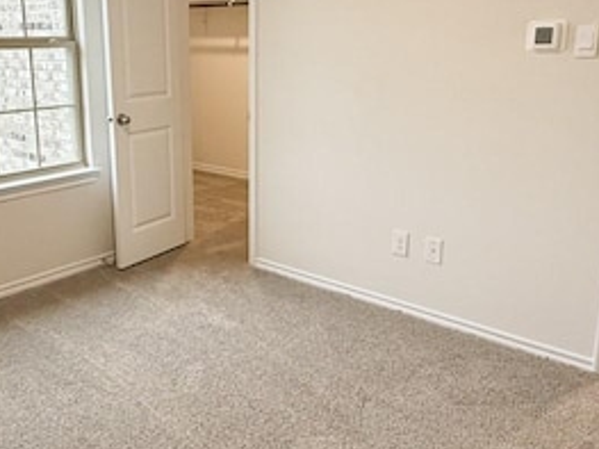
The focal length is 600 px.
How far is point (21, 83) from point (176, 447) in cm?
214

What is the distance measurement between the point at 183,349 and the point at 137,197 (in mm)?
1228

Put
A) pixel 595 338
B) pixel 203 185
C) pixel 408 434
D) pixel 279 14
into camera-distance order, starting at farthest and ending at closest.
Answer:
1. pixel 203 185
2. pixel 279 14
3. pixel 595 338
4. pixel 408 434

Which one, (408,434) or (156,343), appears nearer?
(408,434)

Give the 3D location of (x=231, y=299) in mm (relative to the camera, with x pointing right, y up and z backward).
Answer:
(-388, -393, -3227)

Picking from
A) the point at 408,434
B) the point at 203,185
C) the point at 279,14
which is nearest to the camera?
the point at 408,434

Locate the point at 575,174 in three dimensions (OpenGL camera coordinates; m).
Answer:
(1.09, 0.21, -2.52)

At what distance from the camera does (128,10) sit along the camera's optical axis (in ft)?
10.6

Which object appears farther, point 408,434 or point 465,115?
point 465,115

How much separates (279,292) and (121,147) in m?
1.24

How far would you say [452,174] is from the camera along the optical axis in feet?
9.29

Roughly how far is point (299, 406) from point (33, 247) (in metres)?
1.85

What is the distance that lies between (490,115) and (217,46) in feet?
12.0

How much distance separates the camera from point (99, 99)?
3.38 meters

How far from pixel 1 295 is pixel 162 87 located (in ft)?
4.98

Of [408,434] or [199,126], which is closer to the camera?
[408,434]

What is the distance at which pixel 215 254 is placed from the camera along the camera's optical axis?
3.88m

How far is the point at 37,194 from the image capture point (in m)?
3.20

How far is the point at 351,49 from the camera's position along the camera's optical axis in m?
2.96

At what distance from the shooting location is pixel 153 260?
3729mm

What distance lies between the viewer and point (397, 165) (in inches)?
118

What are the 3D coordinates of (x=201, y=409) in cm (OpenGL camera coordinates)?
(-39, -69, -229)

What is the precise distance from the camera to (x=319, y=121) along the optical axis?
3.19 m
